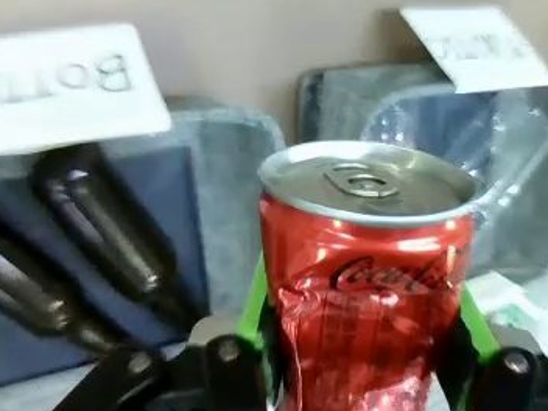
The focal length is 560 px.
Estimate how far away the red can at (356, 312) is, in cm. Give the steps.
True span ~ 4.3 cm
Edge pixels: (271, 312), (458, 312)
Span in the image = 458 - 271 = 187 px
Depth = focal length * true span / span in the image = 560 * 4.3 / 187 = 12.9 cm
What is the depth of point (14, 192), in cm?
31.4
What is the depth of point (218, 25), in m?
0.355
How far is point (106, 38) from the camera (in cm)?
31.5
